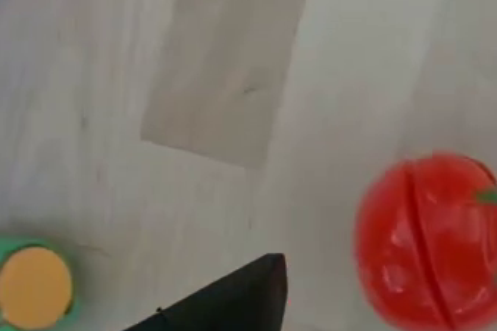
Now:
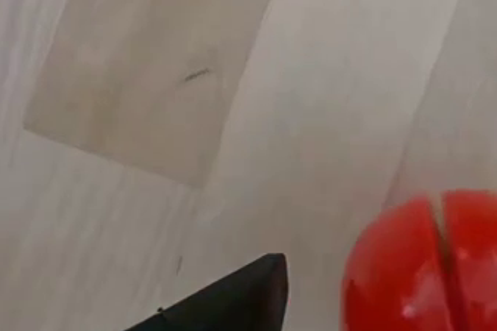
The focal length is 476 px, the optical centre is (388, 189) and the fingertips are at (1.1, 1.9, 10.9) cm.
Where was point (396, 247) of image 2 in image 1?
[382, 202]
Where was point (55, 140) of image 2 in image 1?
[162, 145]
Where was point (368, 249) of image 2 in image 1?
[366, 204]
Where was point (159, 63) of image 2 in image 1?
[225, 82]
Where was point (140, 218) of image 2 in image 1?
[221, 196]
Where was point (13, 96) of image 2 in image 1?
[133, 116]
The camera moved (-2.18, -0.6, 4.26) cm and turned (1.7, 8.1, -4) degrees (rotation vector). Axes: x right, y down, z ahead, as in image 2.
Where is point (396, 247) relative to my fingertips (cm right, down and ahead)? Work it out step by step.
In image 1: (382, 202)
Lens distortion: small
Without the rotation = (382, 202) rotated by (-1.7, -8.1, 4) degrees = (313, 214)
Disparity in x = 313 − 396 = -83 px
Pixels from centre = 313 − 388 = -75 px
Depth = (focal length × move right − pixels from centre × move ahead) / disparity = (476 × (-2.18) − (-75) × 4.26) / (-83) = (-1037.68 − (-319.5)) / (-83) = -718.18 / (-83) = 8.7 cm
Right of the camera = (x − centre x) × depth / focal length = (396 − 388) × 8.7 / 476 = 0.1 cm
Down from the camera = (y − centre y) × depth / focal length = (247 − 189) × 8.7 / 476 = 1.1 cm
From the fingertips = (right, down, depth) − fingertips = (0.1, 1.1, 8.7) − (1.1, 1.9, 10.9) = (-1.0, -0.8, -2.2) cm
Between the fingers? maybe
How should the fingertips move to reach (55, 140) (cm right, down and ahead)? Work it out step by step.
In image 1: (162, 145)
Lens distortion: small, but the shift is too small to rely on once the turn is undone
Depth by eye ≈ 12.1 cm
Right of the camera = (x − centre x) × depth / focal length = (55 − 388) × 12.1 / 476 = -8.5 cm
Down from the camera = (y − centre y) × depth / focal length = (140 − 189) × 12.1 / 476 = -1.2 cm
From the fingertips = (right, down, depth) − fingertips = (-8.5, -1.2, 12.1) − (1.1, 1.9, 10.9) = (-9.6, -3.1, 1.2) cm
Between the fingers? no
